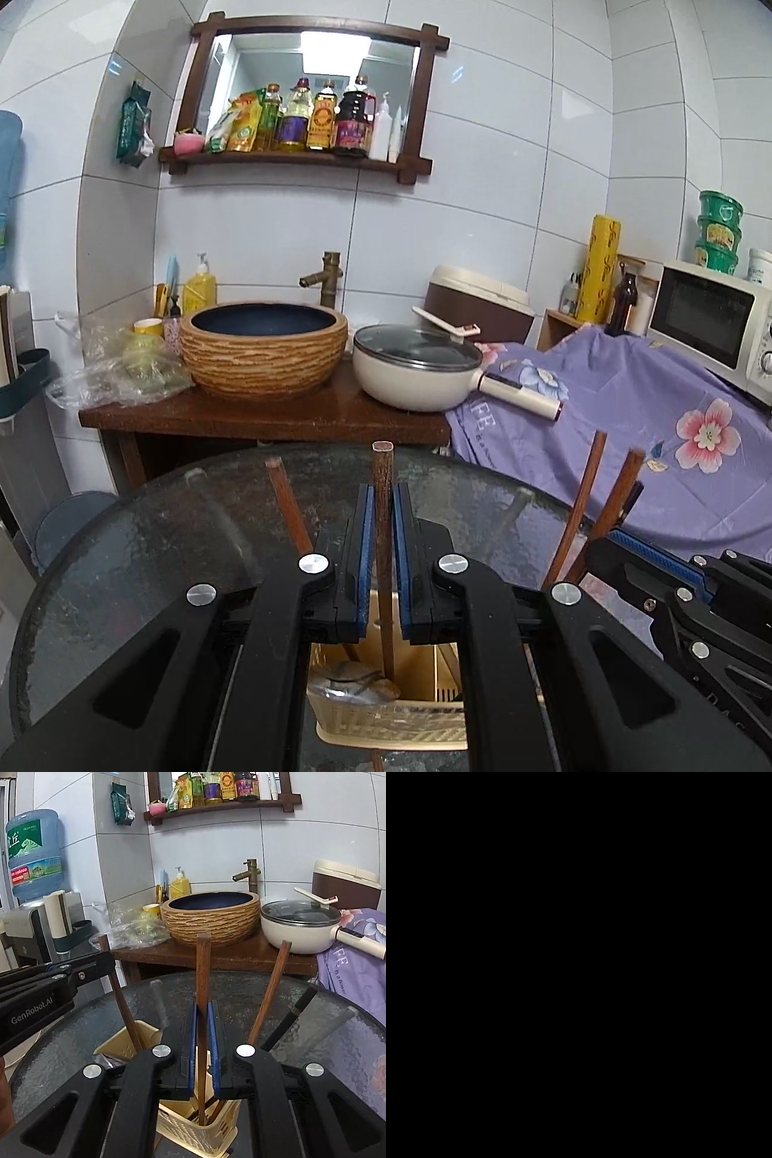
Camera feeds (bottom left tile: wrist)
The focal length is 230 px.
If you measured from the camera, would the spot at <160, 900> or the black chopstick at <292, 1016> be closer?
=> The black chopstick at <292, 1016>, it seems.
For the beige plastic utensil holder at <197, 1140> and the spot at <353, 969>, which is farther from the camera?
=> the spot at <353, 969>
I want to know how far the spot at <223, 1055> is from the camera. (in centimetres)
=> It's roughly 8.1 centimetres from the lens.
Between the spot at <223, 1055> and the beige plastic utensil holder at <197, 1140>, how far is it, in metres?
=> Best guess: 0.157 metres.
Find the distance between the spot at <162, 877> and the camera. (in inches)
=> Approximately 44.1 inches.
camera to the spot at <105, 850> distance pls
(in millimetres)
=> 797 millimetres or so.
